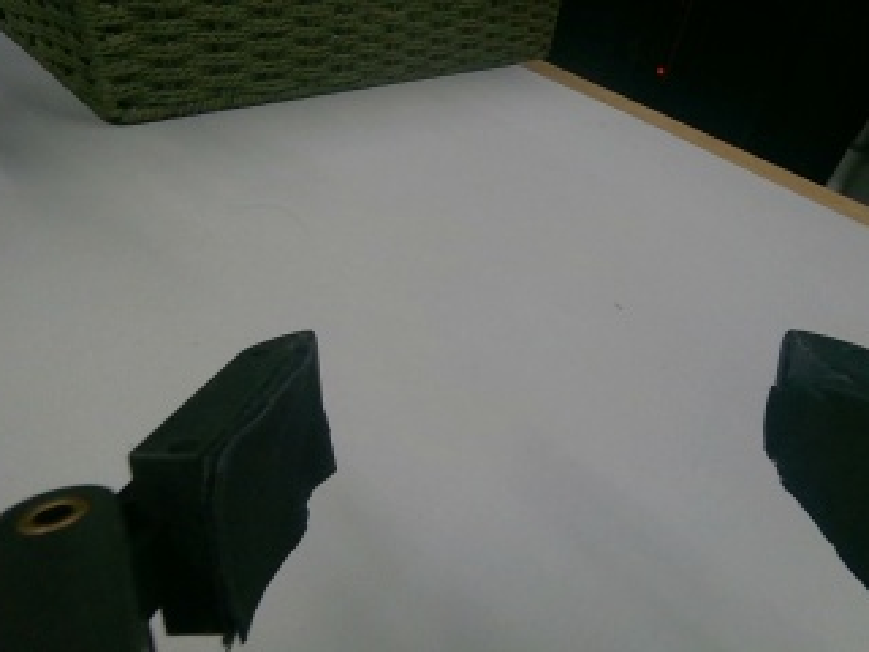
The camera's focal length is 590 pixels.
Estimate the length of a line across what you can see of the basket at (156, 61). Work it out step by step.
Actual size ~ 33.5 cm
Opposite edges: (39, 61), (520, 61)
Size in the image = 520 - 39 = 481 px
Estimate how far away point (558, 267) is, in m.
0.28
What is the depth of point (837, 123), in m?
1.35
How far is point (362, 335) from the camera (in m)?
0.22
